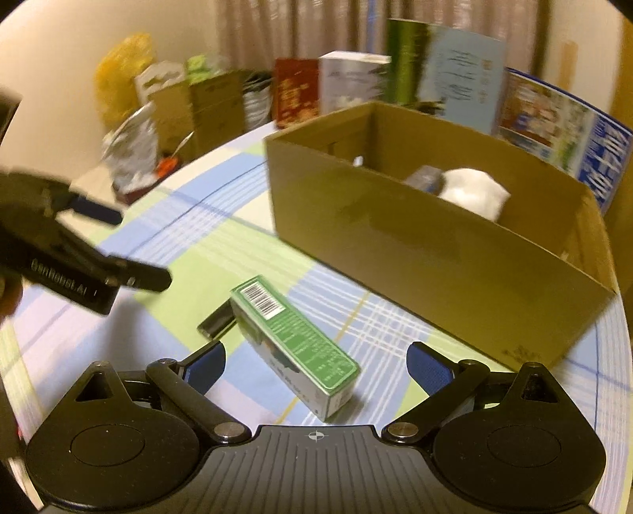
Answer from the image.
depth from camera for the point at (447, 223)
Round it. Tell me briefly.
The depth is 8 inches.
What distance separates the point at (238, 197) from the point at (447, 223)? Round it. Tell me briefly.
Roughly 13 inches in a straight line.
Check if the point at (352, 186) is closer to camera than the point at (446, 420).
No.
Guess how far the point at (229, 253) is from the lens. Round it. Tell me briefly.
Roughly 13 inches.
